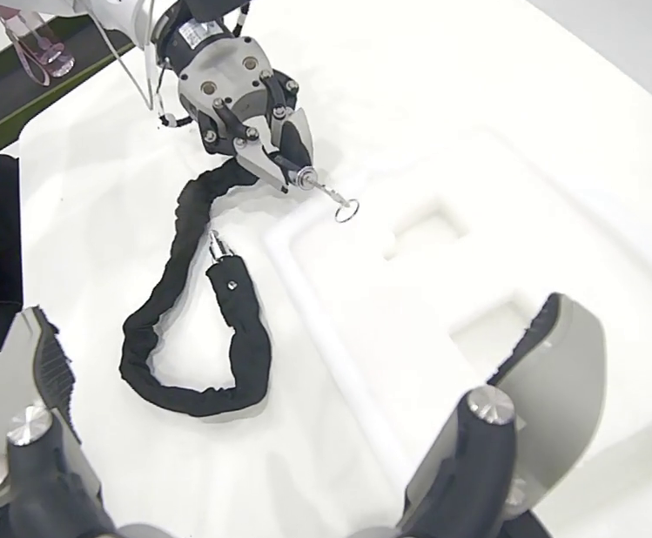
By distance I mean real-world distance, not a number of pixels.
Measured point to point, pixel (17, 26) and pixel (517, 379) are 49.0 inches apart.
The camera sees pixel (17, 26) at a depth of 34.5 inches.
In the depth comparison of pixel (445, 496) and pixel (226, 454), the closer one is pixel (445, 496).
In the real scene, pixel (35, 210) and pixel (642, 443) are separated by 24.7 inches, point to point.
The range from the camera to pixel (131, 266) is 16.0 inches.
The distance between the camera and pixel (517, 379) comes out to 3.4 inches.
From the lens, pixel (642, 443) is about 8.7 inches away.
